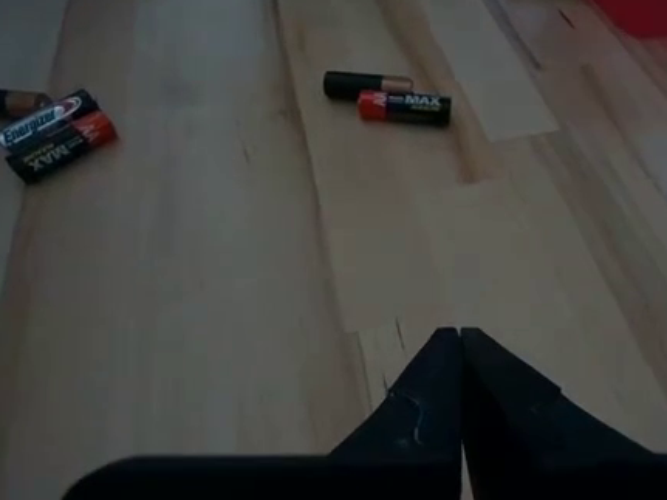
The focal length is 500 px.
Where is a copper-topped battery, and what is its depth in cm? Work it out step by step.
Position in the image: (345, 84)
Edge pixels: (324, 85), (412, 85)
Size in pixels = 412 - 324 = 88 px
Actual size ~ 4.8 cm
Distance = focal length * actual size / size in pixels = 500 * 4.8 / 88 = 27.3 cm
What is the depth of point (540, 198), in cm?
24.1
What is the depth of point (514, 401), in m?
0.070
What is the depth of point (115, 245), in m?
0.223
